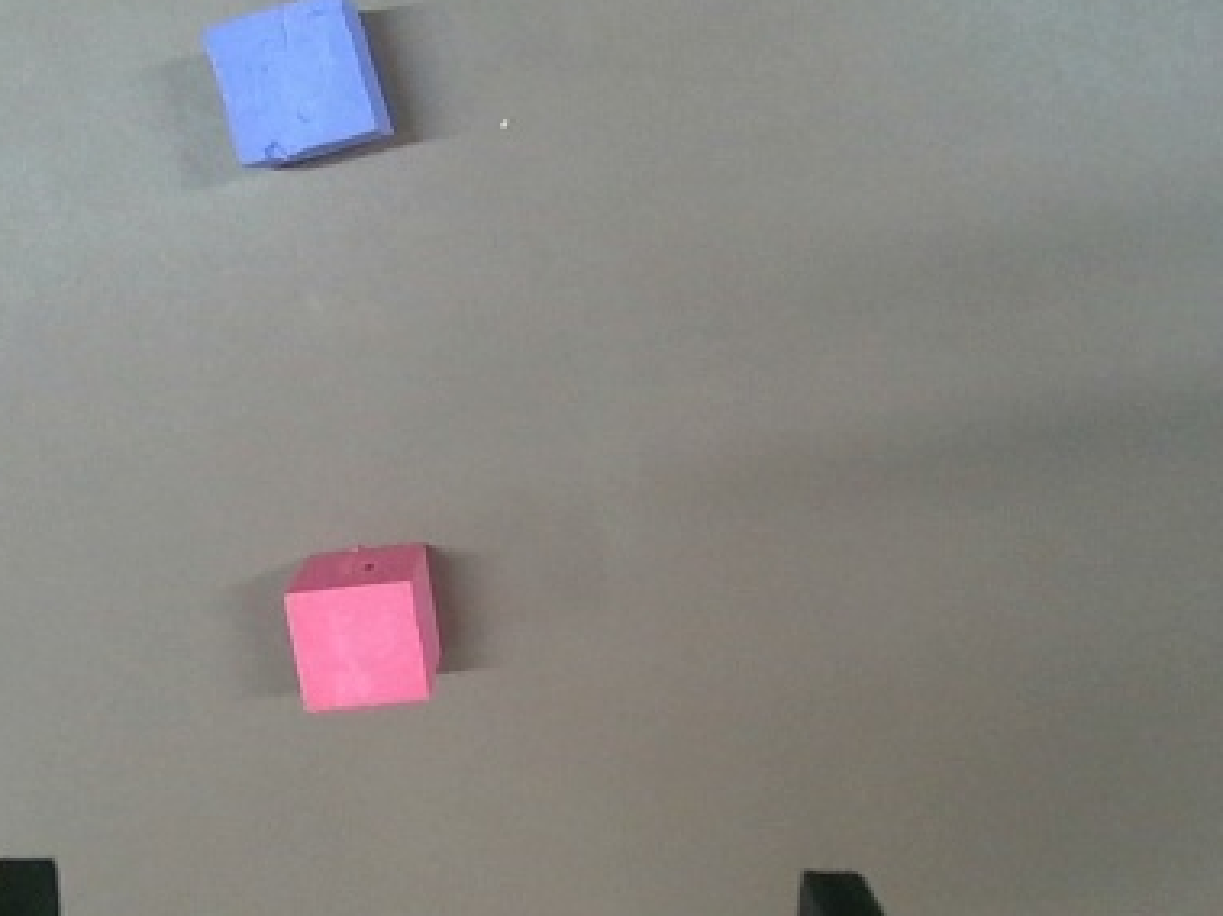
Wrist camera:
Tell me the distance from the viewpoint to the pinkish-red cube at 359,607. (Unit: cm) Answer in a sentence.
The pinkish-red cube at 359,607 is at a depth of 57.6 centimetres.
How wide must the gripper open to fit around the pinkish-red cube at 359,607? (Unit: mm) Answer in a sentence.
Edge to edge, the pinkish-red cube at 359,607 spans 66 millimetres.
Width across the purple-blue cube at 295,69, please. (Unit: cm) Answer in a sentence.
The estimated width of the purple-blue cube at 295,69 is 6.3 centimetres.
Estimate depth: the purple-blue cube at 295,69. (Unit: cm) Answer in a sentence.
The purple-blue cube at 295,69 sits 52.3 centimetres from the camera.
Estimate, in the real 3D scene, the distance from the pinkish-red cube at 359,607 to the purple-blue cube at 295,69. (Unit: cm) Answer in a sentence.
distance from the pinkish-red cube at 359,607 to the purple-blue cube at 295,69 is roughly 23.8 centimetres
